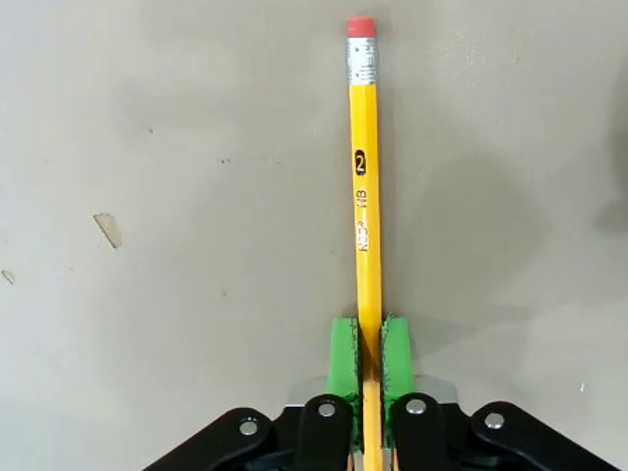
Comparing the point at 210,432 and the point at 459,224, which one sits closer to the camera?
the point at 210,432

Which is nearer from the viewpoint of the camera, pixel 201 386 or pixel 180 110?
pixel 180 110

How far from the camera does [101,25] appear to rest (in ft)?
0.429

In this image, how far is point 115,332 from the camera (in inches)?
6.73

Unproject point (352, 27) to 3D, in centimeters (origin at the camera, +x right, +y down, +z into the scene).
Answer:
(0.9, -5.4, 12.3)

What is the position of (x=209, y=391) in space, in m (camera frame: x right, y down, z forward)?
(-0.038, 0.056, 0.176)

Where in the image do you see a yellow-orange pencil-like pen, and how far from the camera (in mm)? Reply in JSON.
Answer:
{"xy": [366, 194], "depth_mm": 137}

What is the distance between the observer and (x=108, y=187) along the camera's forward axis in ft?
0.491

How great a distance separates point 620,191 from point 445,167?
0.184ft

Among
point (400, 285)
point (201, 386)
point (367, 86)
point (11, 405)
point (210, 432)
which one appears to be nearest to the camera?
point (210, 432)

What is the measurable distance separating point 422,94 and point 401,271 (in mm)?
53

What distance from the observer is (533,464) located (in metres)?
0.085

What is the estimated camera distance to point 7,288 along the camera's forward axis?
170 millimetres

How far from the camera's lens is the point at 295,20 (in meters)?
0.126

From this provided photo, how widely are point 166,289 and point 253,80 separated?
0.073 meters

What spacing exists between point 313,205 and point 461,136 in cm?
4.6

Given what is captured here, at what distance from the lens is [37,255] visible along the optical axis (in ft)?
0.534

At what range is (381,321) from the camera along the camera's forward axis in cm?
15.4
